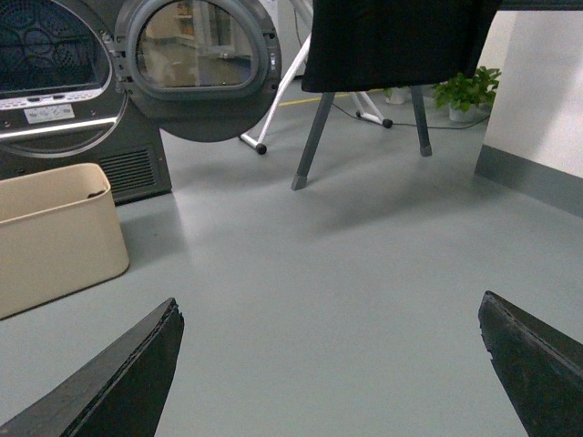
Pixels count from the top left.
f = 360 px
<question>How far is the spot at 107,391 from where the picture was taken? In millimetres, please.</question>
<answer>Looks like 67 millimetres.</answer>
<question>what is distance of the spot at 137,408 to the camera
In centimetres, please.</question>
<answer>I'd say 7.7 centimetres.</answer>
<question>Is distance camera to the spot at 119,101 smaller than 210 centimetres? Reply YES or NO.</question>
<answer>YES</answer>
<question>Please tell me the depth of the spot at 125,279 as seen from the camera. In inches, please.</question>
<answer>That's 36.4 inches.</answer>
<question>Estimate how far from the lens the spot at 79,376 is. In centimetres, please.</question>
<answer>It's 7.1 centimetres away.</answer>
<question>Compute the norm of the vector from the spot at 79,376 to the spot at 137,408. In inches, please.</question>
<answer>roughly 0.6 inches</answer>
